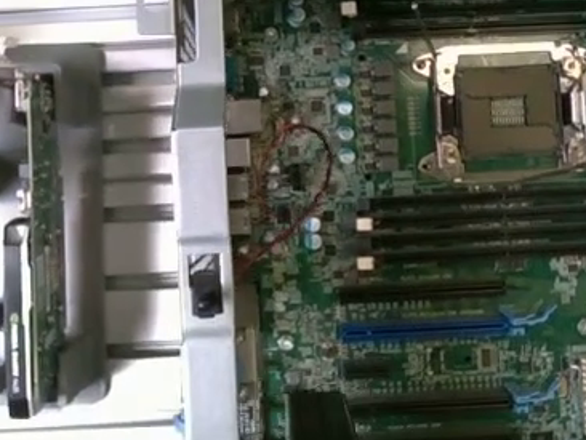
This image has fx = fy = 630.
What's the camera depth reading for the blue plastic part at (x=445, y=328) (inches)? 13.3 in
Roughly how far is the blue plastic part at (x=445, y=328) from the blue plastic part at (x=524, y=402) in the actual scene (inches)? 2.3 in
